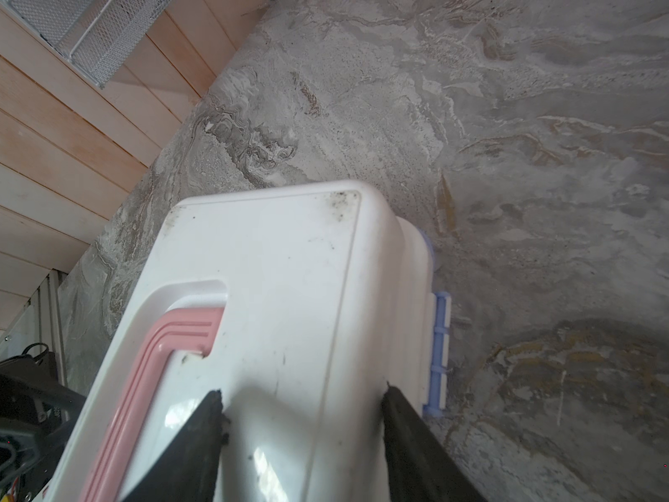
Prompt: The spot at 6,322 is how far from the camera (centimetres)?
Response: 49.1 centimetres.

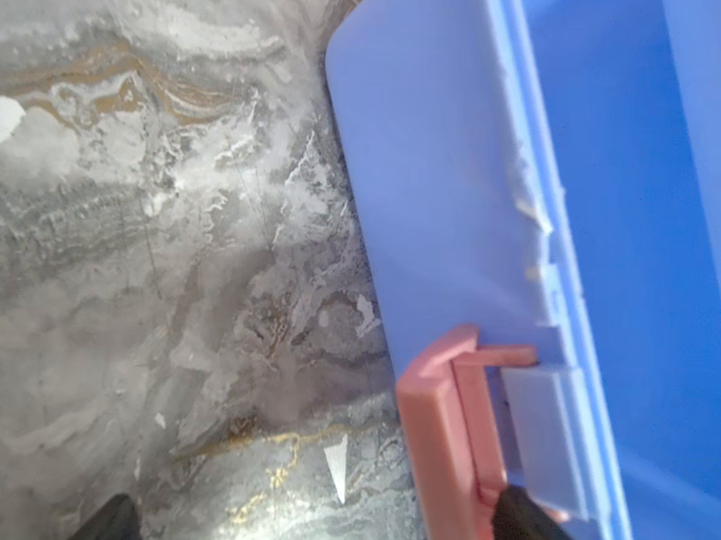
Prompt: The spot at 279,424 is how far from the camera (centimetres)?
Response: 13.1 centimetres.

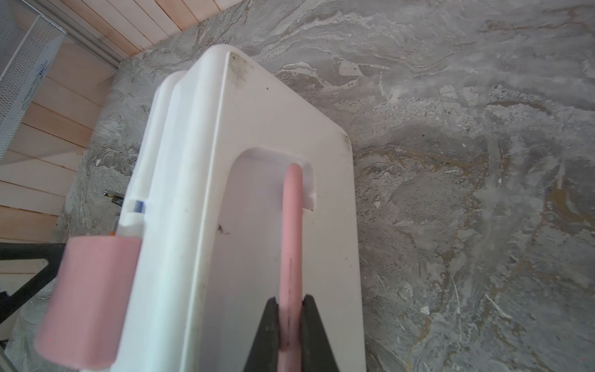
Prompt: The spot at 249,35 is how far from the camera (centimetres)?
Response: 39.4 centimetres.

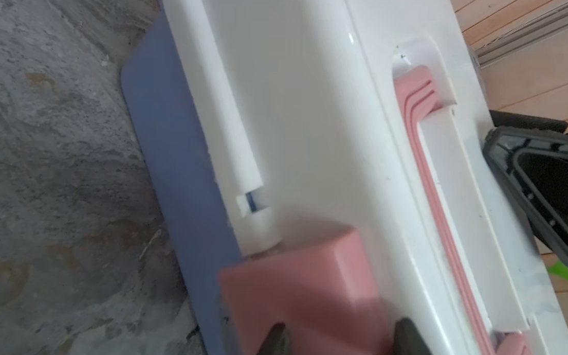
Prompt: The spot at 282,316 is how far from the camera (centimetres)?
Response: 10.3 centimetres.

